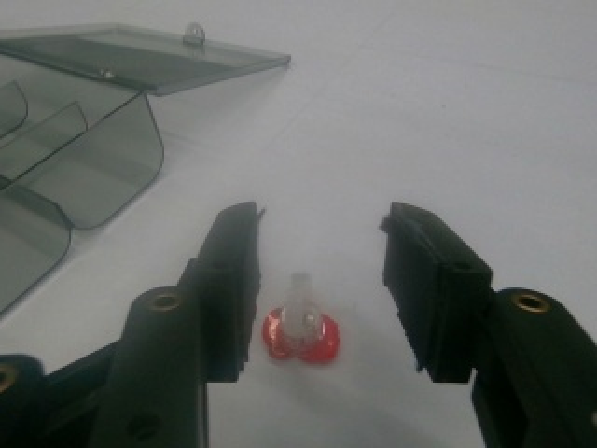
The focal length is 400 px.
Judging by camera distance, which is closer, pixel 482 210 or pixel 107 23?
pixel 482 210

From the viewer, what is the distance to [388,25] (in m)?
0.319

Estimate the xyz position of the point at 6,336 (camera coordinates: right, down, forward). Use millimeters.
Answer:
(-112, 43, 149)

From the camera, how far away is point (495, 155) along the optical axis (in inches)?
8.14

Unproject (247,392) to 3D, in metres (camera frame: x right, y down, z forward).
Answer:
(-0.017, 0.056, 0.132)

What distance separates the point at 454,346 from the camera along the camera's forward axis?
76mm

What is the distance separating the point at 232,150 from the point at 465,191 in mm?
121

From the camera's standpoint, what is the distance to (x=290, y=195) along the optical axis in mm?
194

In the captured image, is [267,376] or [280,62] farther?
[280,62]

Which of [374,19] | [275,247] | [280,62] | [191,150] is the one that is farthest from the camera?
[374,19]

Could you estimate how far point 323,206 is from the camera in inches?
7.41

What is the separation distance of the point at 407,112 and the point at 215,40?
173 millimetres

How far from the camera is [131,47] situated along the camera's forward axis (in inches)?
12.28

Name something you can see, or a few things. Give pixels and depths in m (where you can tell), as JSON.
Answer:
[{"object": "clear compartment box", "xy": [10, 187]}, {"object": "little red pushpin", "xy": [301, 331], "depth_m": 0.129}]

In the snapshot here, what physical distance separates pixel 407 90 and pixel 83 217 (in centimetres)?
19.8

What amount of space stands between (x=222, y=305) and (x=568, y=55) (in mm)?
309

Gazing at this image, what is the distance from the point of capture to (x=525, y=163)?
202mm

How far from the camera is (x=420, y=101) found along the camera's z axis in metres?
0.243
